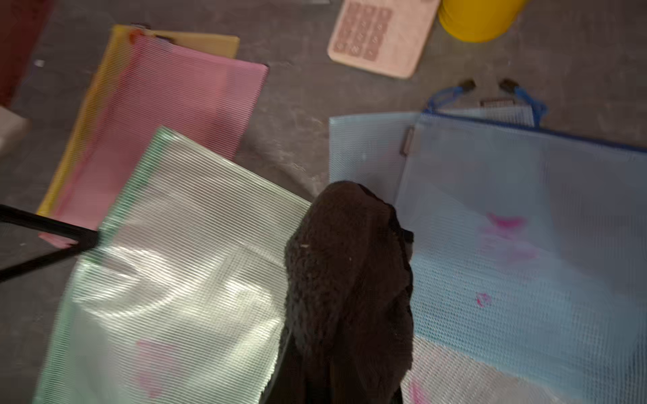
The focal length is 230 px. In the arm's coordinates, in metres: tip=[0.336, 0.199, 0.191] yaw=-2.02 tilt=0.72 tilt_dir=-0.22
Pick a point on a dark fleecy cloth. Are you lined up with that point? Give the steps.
Dark fleecy cloth: pixel (347, 338)
Where the gripper would land if lowered vertically: (320, 329)
Gap right in the picture ≈ 0.011 m
Gap up in the picture ≈ 0.002 m
Picture right, in the arm's axes = (cos(yaw), sin(yaw)) = (cos(-2.02), sin(-2.02)) = (-0.434, -0.901)
Picture up, in the arm's axes = (-sin(yaw), cos(yaw)) = (0.901, -0.434)
Move = gap right × picture right + gap up × picture up = 0.011 × (-0.434, -0.901) + 0.002 × (0.901, -0.434) = (-0.003, -0.011) m
Goal = tip + move = (0.336, 0.199) + (-0.003, -0.011) = (0.333, 0.188) m
Distance to move = √((-0.003)² + (-0.011)²) = 0.011 m
Lined up (within 0.02 m)? 0.011 < 0.02, so yes
